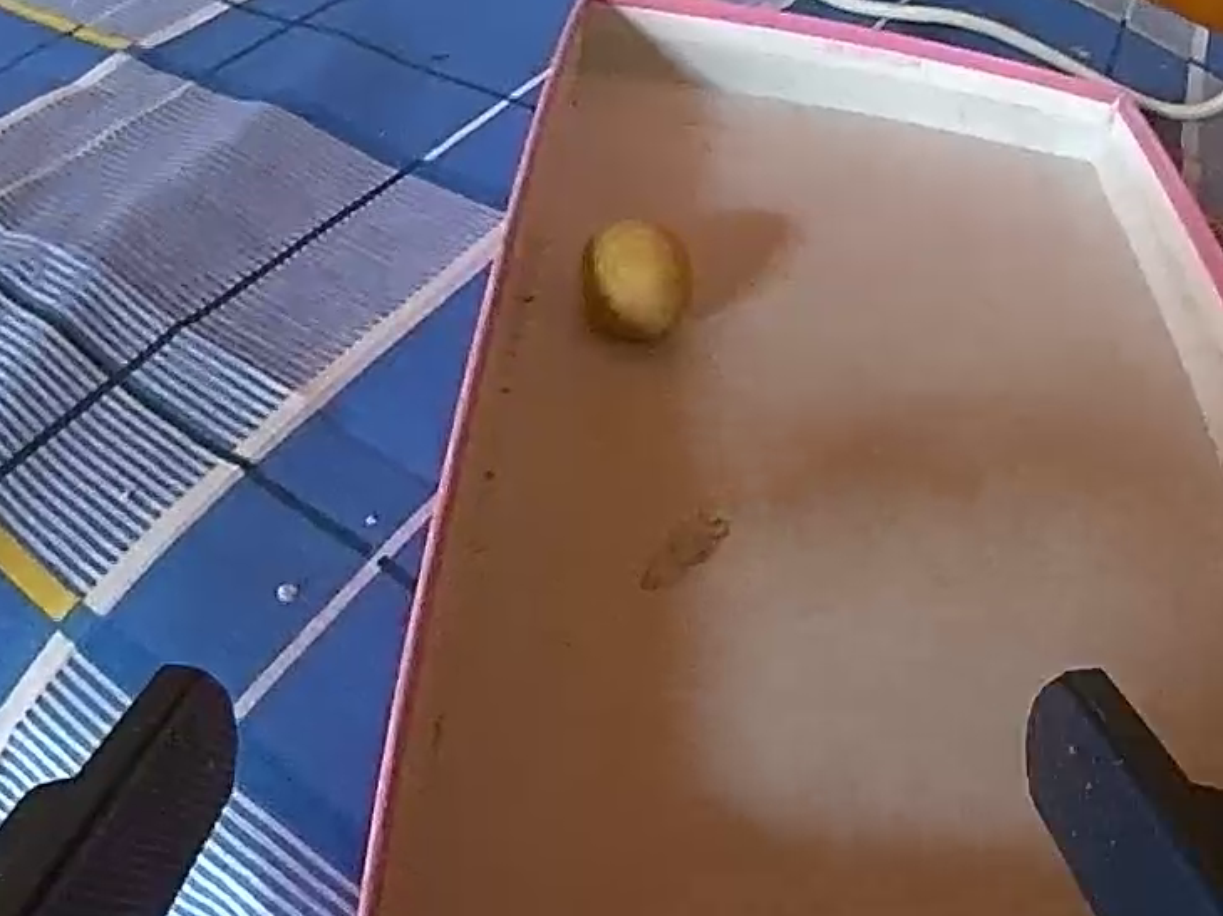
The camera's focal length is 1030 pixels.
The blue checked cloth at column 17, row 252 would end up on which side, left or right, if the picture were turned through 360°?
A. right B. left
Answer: B. left
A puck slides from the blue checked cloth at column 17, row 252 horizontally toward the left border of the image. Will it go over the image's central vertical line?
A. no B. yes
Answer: A. no
